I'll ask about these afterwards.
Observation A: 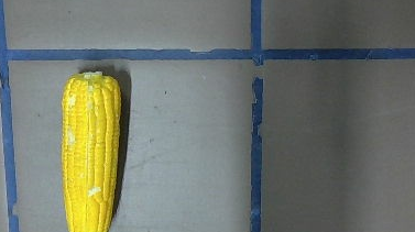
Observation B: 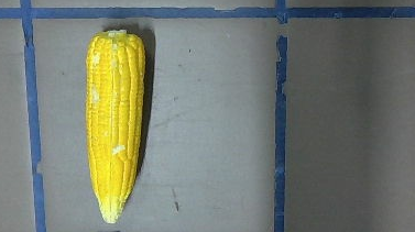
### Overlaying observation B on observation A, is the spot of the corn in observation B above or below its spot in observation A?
above

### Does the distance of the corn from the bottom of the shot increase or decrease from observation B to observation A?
decrease

